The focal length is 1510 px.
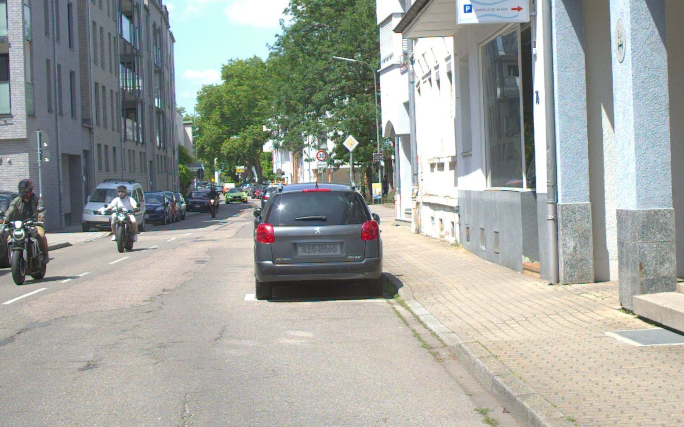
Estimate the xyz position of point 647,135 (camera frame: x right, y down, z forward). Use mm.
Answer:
(2873, -724, 14135)

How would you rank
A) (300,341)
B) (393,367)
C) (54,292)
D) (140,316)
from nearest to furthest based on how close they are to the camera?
(393,367)
(300,341)
(140,316)
(54,292)

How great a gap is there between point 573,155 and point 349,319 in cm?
342

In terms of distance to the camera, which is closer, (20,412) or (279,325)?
(20,412)

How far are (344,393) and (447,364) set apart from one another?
183 cm

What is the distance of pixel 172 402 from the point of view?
10745mm

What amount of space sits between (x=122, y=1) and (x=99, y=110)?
10695mm

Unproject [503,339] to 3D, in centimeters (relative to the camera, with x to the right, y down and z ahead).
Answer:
(155, 120, 1437)

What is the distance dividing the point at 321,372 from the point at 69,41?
48.1 m

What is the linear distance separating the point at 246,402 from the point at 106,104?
59.3 metres

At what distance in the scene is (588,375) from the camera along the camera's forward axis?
10883mm

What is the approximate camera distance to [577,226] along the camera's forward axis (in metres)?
18.0

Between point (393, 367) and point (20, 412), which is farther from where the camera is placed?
point (393, 367)

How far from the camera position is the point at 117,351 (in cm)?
1395

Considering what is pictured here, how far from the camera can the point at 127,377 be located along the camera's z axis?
12.1 m

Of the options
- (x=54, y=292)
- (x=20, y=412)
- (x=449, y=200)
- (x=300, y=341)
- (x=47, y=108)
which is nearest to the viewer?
(x=20, y=412)

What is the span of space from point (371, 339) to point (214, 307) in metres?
4.67

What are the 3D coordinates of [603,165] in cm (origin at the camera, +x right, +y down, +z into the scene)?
(318, -58, 1827)

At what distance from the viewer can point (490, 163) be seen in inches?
972

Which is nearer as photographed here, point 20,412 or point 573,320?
point 20,412

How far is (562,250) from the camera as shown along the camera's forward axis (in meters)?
18.2

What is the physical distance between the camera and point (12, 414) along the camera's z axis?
10378 millimetres

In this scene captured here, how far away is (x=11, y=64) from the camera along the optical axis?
58.6 meters
